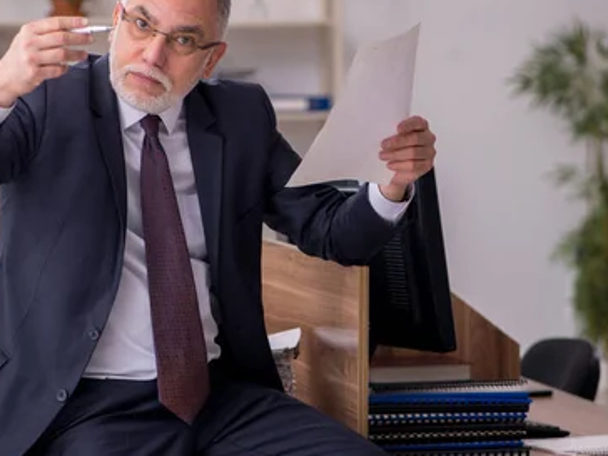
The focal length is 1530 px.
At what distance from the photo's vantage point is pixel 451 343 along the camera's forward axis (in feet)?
9.45

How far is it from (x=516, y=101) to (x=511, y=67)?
0.58 ft

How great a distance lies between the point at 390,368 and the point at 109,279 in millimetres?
754

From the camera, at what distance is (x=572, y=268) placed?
7806mm

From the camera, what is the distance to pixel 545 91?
7.54 m

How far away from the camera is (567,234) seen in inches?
313

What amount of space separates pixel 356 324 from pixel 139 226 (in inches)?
16.5

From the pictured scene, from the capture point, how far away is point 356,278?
2.70 meters

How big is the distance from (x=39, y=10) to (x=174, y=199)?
507cm

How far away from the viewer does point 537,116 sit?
796cm

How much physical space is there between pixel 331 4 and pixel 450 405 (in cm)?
493

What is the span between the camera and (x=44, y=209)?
2551 mm

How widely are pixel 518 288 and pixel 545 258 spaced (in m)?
0.21

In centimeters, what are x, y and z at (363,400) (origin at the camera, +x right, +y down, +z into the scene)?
(10, 30, 271)

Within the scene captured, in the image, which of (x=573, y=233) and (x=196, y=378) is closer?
(x=196, y=378)

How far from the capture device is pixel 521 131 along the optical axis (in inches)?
314

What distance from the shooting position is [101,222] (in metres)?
2.56

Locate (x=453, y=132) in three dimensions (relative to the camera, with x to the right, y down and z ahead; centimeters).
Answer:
(77, -49, 790)

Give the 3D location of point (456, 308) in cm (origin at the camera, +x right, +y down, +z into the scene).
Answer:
(33, 17, 330)

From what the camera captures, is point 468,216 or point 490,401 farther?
point 468,216

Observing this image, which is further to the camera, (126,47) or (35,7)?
(35,7)
